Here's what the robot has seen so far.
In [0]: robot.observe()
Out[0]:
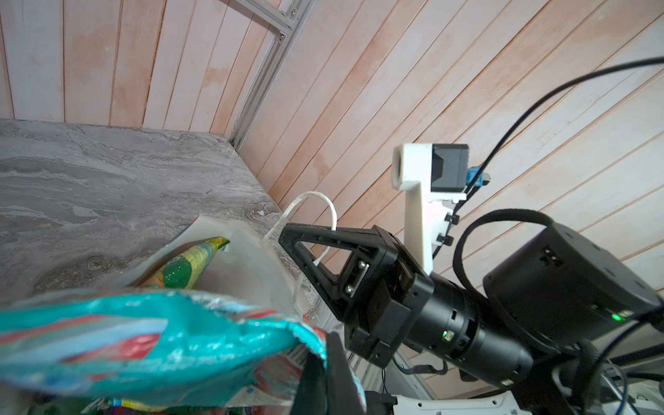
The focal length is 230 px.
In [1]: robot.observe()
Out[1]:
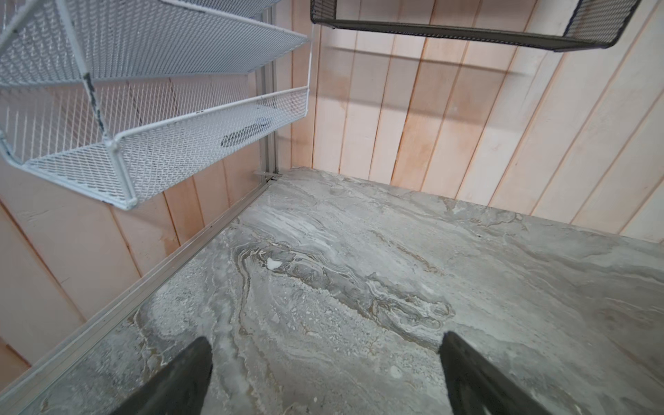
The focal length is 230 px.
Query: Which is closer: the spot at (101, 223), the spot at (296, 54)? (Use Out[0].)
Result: The spot at (101, 223), it seems.
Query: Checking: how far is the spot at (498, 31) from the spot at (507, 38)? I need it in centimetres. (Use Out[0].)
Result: I get 2.1 centimeters.
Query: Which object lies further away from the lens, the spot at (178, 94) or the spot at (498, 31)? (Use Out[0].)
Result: That's the spot at (178, 94).
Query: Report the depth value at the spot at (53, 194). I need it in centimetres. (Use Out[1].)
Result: That's 22.2 centimeters.
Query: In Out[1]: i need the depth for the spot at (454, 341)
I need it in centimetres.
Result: That's 8.4 centimeters.
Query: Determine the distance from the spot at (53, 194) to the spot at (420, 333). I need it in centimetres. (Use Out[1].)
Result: ~38.7 centimeters
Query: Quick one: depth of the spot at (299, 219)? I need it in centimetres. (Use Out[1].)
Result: Roughly 39.5 centimeters.
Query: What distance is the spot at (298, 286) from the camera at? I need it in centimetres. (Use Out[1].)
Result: The spot at (298, 286) sits about 28.3 centimeters away.
